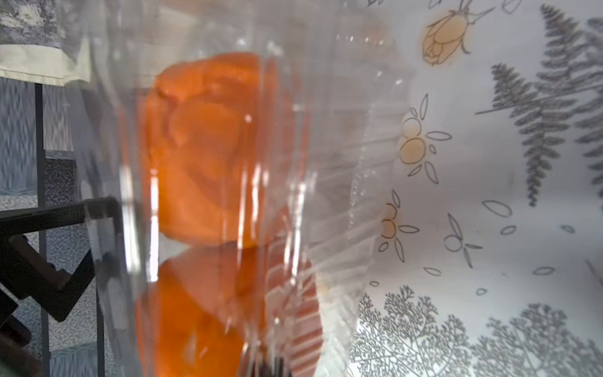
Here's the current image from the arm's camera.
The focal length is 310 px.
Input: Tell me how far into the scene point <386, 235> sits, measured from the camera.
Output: 16.2cm
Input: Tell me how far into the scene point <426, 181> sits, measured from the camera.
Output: 14.6cm
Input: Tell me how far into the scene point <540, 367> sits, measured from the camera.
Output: 11.4cm
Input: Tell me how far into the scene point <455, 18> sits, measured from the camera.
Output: 13.8cm
